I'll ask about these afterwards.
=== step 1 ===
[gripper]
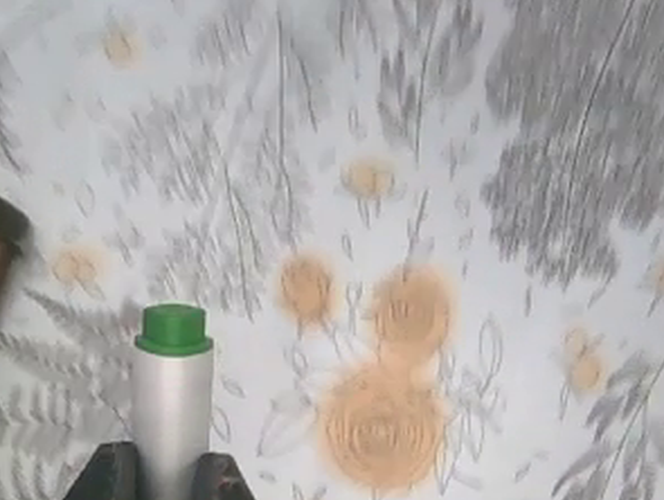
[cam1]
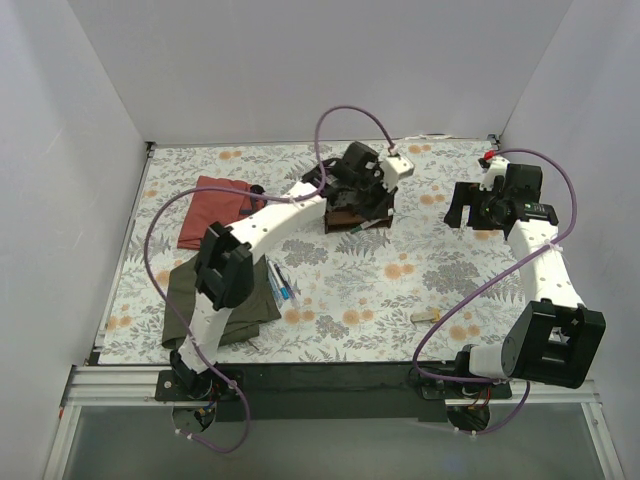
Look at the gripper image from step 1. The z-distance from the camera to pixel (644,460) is 33.8 cm.
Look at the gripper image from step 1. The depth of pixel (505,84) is 34.4 cm.
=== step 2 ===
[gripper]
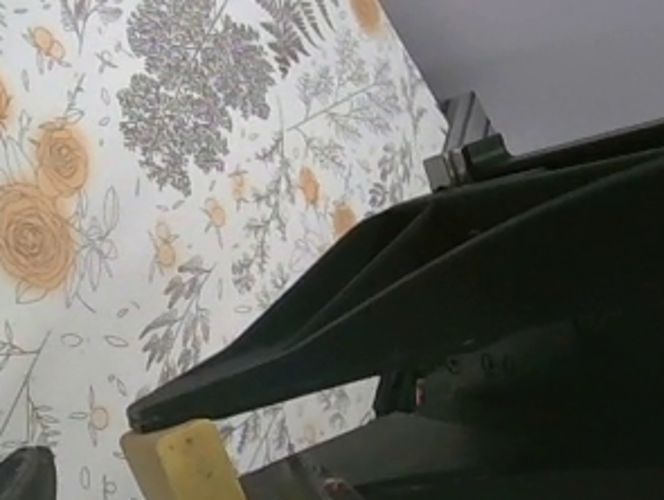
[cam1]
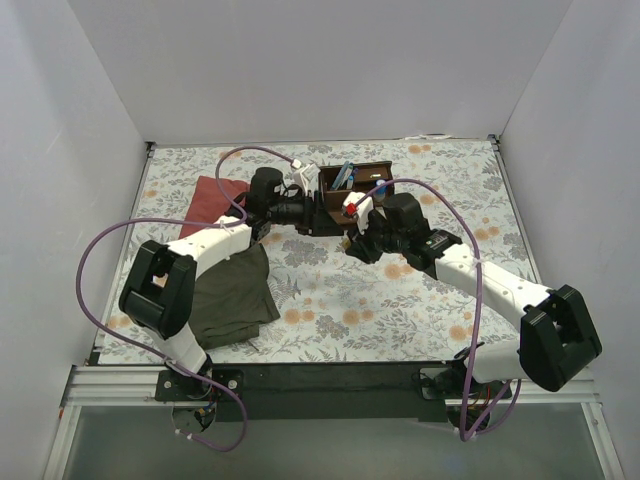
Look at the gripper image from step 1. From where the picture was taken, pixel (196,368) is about 13.7 cm away.
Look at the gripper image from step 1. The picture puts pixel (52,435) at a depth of 28.4 cm.
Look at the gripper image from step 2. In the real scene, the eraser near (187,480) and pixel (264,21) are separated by 40.0 cm, point to point.
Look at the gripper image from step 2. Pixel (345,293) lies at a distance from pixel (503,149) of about 5.3 cm.
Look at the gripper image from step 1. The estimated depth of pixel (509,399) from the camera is 32.8 cm.
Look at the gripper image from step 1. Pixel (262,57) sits 32.2 cm from the camera.
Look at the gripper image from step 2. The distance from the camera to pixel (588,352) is 17.6 cm.
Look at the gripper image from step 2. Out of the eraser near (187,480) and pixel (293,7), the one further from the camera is pixel (293,7).
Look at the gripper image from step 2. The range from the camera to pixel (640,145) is 17.2 cm.
